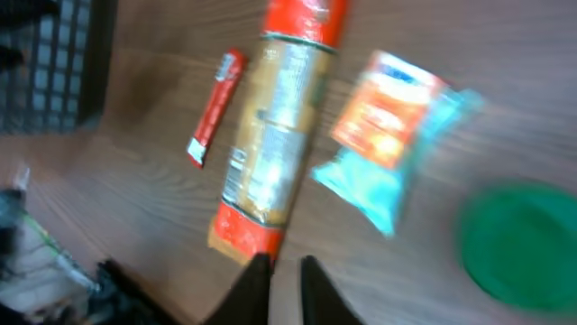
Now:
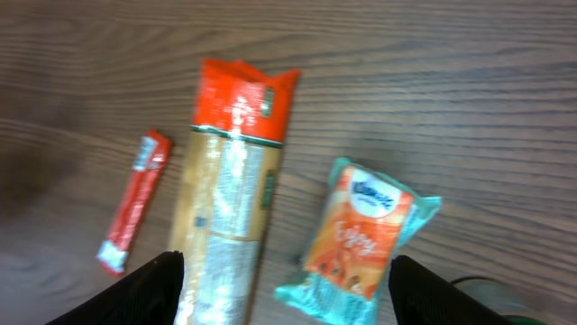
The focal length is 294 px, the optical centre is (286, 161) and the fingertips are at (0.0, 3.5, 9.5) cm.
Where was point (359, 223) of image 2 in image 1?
[385, 101]
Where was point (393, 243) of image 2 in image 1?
[417, 121]
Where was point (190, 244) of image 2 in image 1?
[252, 133]
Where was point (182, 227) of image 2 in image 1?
[247, 119]
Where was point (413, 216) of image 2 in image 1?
[441, 104]
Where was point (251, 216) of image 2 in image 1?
[301, 110]
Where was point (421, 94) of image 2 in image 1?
out of view
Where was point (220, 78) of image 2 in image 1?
out of view
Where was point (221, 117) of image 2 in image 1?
[284, 25]
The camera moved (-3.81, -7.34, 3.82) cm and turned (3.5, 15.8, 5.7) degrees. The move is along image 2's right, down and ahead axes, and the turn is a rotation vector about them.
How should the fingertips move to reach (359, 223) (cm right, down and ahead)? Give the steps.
Match in image 1: (385, 101)
Lens distortion: small
Without the rotation = (385, 101) rotated by (-3.5, -15.8, -5.7) degrees = (295, 117)
Shift in y = 117 - 223 = -106 px
Pixels from centre = 117 - 161 = -44 px
Depth = (focal length * move down - pixels from centre * move ahead) / shift = (294 * (-7.34) - (-44) * 3.82) / (-106) = (-2157.96 - (-168.08)) / (-106) = -1989.88 / (-106) = 18.8 cm
Right of the camera = (x - centre x) * depth / focal length = (359 - 286) * 18.8 / 294 = 4.7 cm
Down from the camera = (y - centre y) * depth / focal length = (223 - 161) * 18.8 / 294 = 4.0 cm
From the fingertips = (right, down, depth) - fingertips = (4.7, 4.0, 18.8) - (0.0, 3.5, 9.5) = (4.7, 0.5, 9.3) cm
Between the fingers? no
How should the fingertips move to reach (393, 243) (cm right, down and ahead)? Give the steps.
Match in image 1: (417, 121)
Lens distortion: small
Without the rotation = (417, 121) rotated by (-3.5, -15.8, -5.7) degrees = (325, 134)
Shift in y = 134 - 243 = -109 px
Pixels from centre = 134 - 161 = -27 px
Depth = (focal length * move down - pixels from centre * move ahead) / shift = (294 * (-7.34) - (-27) * 3.82) / (-109) = (-2157.96 - (-103.14)) / (-109) = -2054.82 / (-109) = 18.9 cm
Right of the camera = (x - centre x) * depth / focal length = (393 - 286) * 18.9 / 294 = 6.9 cm
Down from the camera = (y - centre y) * depth / focal length = (243 - 161) * 18.9 / 294 = 5.3 cm
From the fingertips = (right, down, depth) - fingertips = (6.9, 5.3, 18.9) - (0.0, 3.5, 9.5) = (6.9, 1.8, 9.4) cm
Between the fingers? no
